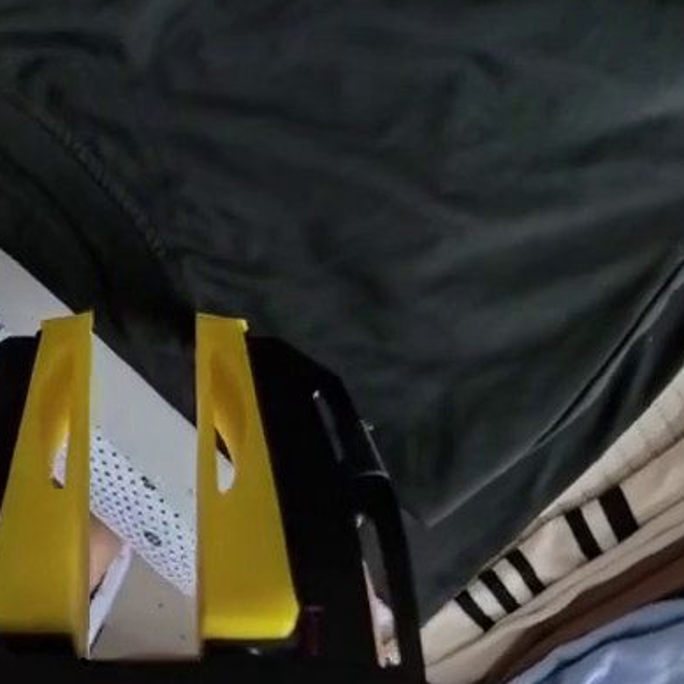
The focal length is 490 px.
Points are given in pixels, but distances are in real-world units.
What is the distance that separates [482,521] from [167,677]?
0.819ft

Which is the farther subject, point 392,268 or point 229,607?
point 392,268

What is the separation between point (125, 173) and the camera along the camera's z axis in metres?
0.196

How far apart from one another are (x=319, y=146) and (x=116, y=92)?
0.306 feet

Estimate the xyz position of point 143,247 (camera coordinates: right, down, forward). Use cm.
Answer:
(-8.7, -4.3, 20.7)

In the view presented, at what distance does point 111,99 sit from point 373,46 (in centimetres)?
11.7

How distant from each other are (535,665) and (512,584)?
0.055 metres

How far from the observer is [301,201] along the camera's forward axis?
0.678 feet

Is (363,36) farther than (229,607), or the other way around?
(363,36)

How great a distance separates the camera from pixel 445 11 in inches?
7.51

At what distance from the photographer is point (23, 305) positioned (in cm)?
21.6

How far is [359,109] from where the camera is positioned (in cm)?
19.9

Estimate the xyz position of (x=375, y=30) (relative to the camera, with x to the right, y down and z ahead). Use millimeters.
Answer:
(23, -128, 191)

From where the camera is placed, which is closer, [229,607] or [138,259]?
[229,607]

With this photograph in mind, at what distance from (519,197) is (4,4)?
25.7cm

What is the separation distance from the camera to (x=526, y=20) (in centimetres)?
19.5

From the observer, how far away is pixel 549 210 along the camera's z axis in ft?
0.711

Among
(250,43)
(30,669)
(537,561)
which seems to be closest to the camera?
(30,669)

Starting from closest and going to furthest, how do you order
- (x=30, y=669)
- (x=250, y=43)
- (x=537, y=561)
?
(x=30, y=669), (x=250, y=43), (x=537, y=561)

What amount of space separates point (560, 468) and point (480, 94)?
0.189m

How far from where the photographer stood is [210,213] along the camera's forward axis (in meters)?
0.205

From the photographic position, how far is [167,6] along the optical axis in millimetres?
181

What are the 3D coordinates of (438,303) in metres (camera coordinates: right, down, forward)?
(0.043, -0.016, 0.222)
